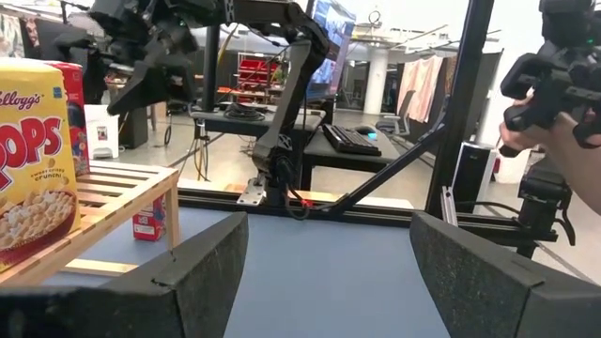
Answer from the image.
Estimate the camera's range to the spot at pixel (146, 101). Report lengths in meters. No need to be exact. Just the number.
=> 0.40
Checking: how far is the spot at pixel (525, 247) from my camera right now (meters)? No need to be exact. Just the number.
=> 0.69
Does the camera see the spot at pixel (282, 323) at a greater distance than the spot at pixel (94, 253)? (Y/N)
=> N
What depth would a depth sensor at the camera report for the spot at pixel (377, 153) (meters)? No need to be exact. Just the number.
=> 1.09
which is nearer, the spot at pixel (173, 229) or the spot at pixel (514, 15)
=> spot at pixel (173, 229)
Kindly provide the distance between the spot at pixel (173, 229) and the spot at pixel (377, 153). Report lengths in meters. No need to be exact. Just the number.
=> 0.81
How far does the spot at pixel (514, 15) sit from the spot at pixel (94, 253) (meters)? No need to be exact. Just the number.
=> 4.74
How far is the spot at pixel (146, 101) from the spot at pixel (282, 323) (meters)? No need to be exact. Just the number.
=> 0.34
